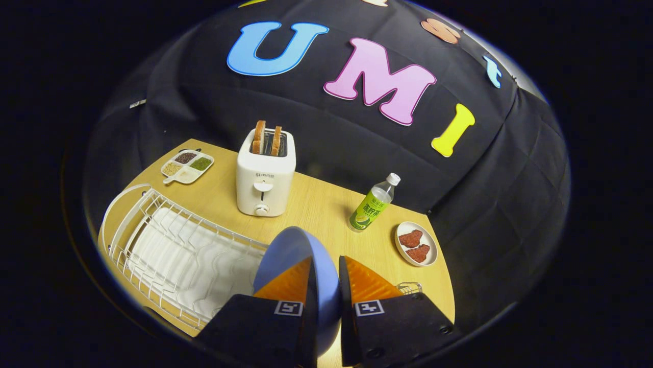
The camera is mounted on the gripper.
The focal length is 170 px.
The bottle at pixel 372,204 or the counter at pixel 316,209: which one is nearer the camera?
The bottle.
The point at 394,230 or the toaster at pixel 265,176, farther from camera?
The point at 394,230.
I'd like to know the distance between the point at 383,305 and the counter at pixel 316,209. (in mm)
438 mm.
